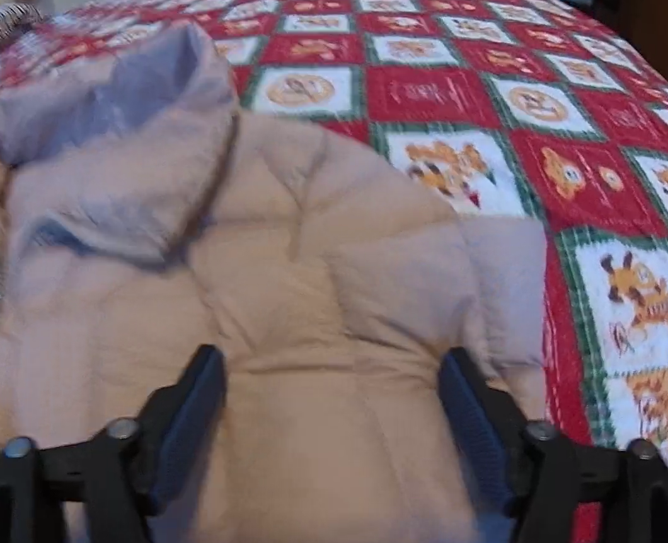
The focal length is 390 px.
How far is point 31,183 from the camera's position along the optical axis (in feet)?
0.681

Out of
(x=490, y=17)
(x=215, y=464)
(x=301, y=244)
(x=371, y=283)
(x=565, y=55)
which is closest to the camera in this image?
(x=215, y=464)

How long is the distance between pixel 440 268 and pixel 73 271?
0.523ft

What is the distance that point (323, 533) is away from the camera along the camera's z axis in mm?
83

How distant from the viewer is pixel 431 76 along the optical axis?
0.938 feet

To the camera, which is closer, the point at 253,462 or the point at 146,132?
the point at 253,462

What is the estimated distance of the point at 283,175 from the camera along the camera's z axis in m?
0.181

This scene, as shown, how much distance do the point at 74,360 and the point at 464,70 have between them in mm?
345

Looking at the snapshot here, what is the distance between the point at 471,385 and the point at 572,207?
153 millimetres

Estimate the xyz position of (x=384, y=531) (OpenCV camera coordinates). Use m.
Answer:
(0.013, 0.067, 0.083)

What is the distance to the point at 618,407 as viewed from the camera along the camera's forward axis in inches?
4.78

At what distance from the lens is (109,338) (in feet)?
0.412

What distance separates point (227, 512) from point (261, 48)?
0.382 meters

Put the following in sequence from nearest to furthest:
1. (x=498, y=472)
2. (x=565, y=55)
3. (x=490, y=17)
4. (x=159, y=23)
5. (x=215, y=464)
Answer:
(x=498, y=472)
(x=215, y=464)
(x=565, y=55)
(x=490, y=17)
(x=159, y=23)

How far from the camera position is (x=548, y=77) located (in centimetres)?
29.0

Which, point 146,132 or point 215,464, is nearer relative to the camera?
point 215,464

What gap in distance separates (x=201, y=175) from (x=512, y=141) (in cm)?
19.5

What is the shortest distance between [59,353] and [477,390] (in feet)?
0.481

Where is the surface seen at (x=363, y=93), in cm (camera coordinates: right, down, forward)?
(2.3, -13.3, 26.9)

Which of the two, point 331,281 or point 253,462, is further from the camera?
point 331,281

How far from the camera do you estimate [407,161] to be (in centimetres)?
22.0

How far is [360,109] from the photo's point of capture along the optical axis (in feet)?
0.840

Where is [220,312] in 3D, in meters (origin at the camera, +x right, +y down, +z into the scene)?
(-0.041, 0.015, 0.136)
